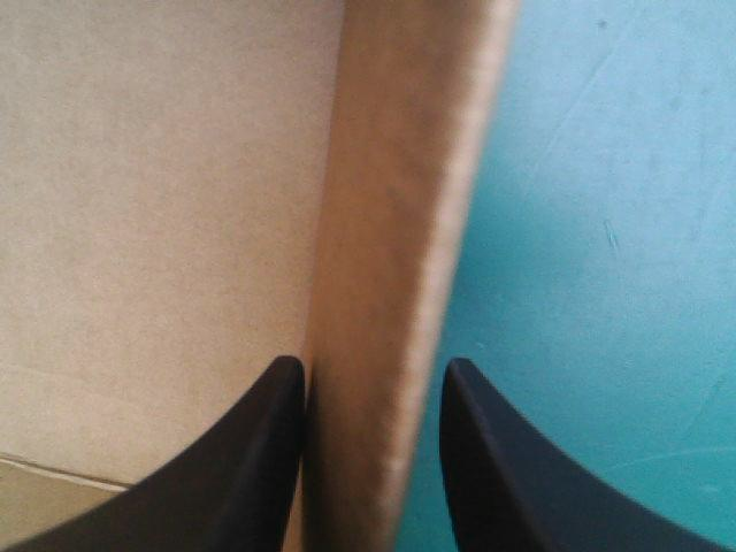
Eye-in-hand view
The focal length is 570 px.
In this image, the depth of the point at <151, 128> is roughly 15.9 centimeters.
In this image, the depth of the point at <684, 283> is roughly 15.5 centimeters.
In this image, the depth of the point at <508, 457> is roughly 8.2 centimeters.
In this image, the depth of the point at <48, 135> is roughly 16.3 centimeters.
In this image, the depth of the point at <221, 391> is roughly 18.1 centimeters.
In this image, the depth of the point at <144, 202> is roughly 16.6 centimeters.
